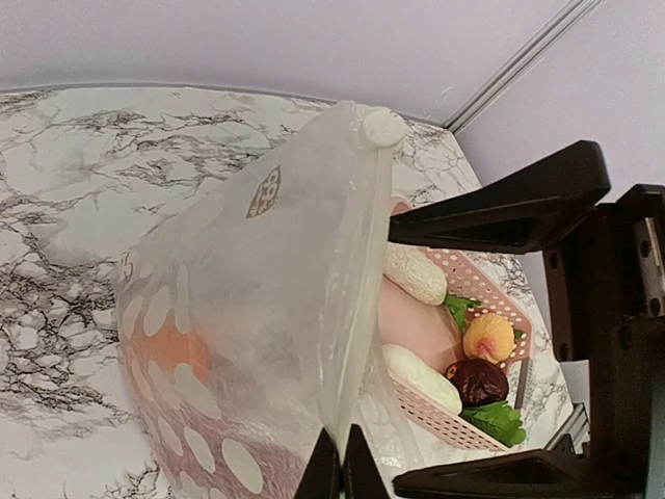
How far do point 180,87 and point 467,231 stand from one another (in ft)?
1.586

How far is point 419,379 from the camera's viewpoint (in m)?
0.359

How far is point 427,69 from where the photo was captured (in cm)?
60.9

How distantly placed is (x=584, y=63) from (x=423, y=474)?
0.791 meters

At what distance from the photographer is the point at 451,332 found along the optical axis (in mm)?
478

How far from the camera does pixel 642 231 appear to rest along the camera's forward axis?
0.281ft

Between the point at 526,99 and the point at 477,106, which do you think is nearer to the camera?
the point at 526,99

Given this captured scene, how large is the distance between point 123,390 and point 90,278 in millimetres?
113

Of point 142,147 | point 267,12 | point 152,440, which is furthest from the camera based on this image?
point 267,12

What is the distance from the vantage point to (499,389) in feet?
1.276

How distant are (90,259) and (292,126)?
0.349 meters

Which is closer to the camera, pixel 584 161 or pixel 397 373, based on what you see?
pixel 584 161

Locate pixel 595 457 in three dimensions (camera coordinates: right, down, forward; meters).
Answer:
(0.084, 0.066, 0.080)

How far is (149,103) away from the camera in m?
0.401

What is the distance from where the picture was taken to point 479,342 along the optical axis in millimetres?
430

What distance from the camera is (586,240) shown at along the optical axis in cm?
11.6

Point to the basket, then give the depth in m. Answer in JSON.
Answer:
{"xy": [473, 286], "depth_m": 0.472}

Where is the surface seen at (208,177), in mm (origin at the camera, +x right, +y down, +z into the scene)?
(-159, -97, 400)
